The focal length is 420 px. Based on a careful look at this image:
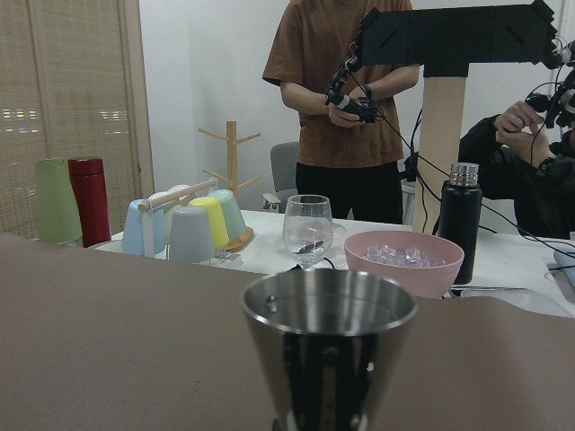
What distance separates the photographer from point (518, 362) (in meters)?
0.383

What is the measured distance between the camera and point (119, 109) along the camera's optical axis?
181.0 centimetres

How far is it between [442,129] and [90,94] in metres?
1.351

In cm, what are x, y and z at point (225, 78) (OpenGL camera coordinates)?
(-37.6, 84.6, -253.6)

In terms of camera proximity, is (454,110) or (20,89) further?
(20,89)

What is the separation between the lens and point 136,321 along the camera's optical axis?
45.2cm

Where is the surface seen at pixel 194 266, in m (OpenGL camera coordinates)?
(-0.135, -0.070, -0.604)

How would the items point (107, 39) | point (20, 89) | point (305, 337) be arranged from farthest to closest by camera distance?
point (107, 39) > point (20, 89) > point (305, 337)

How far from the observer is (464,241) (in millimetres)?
774

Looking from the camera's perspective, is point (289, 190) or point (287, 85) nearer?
point (287, 85)

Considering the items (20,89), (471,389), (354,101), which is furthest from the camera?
(20,89)

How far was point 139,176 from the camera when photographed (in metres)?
1.958

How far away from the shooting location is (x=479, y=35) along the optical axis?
94.5 centimetres

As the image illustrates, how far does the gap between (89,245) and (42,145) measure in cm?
85.0

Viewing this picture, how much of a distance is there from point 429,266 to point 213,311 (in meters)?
0.431

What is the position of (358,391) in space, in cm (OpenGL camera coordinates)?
(3.1, -7.7, -18.6)

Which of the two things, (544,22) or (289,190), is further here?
(289,190)

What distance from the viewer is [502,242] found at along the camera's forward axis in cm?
104.2

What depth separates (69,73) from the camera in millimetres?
1550

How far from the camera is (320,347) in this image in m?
0.177

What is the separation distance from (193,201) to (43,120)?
3.437 ft

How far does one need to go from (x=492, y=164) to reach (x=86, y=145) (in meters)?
1.499

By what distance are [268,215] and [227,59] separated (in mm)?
1571
